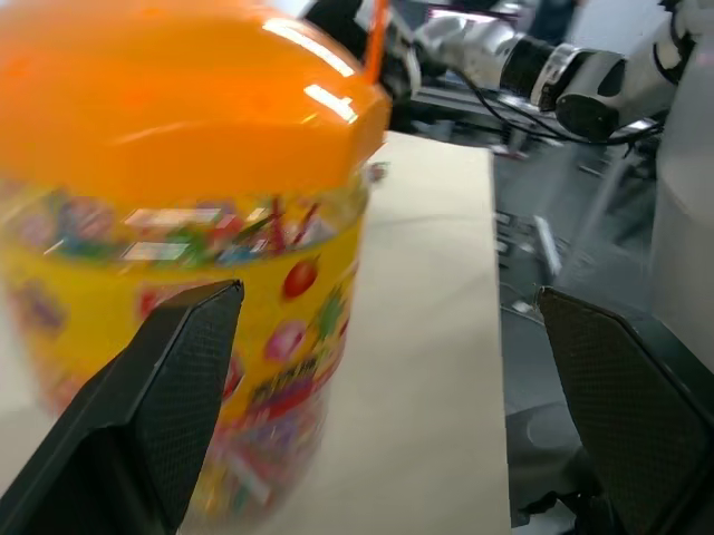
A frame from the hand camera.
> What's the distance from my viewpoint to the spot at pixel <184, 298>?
About 8.4 centimeters
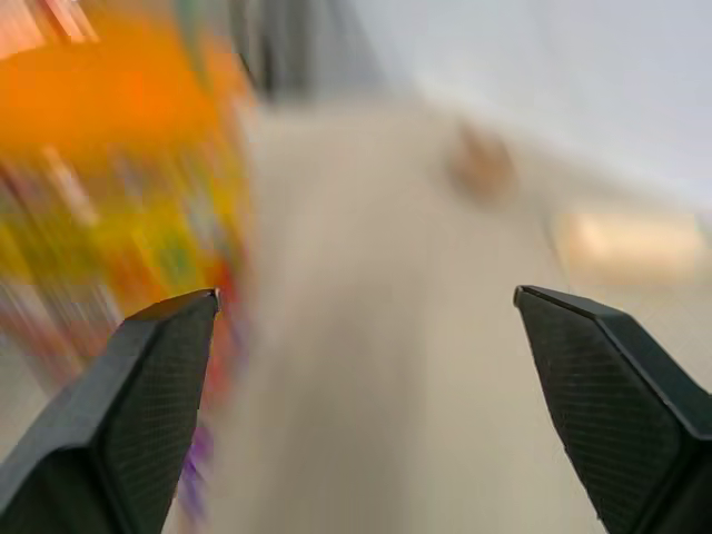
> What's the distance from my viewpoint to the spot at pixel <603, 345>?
About 7.1 centimeters
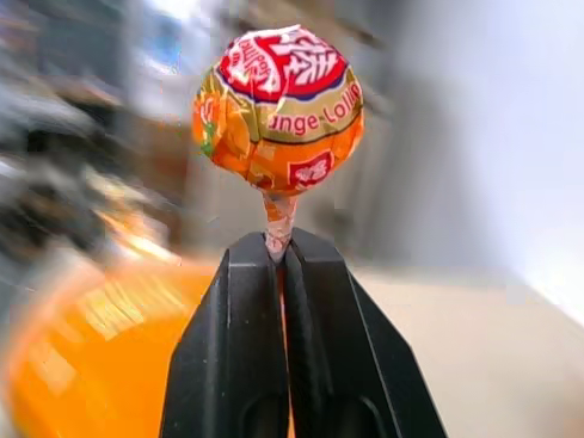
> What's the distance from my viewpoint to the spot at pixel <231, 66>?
About 8.1 centimeters
